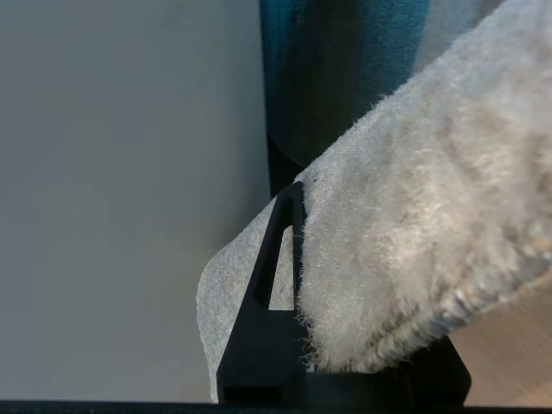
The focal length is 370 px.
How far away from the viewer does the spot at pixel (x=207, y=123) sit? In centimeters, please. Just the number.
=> 21.4
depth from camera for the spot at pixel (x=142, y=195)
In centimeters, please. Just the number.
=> 20.6
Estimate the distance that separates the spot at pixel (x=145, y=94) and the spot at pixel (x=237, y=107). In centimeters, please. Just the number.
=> 5.7
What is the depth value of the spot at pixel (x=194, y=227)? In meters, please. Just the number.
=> 0.239
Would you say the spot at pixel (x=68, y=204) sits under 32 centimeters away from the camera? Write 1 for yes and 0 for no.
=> 1
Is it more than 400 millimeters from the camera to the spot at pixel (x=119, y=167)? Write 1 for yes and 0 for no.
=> 0
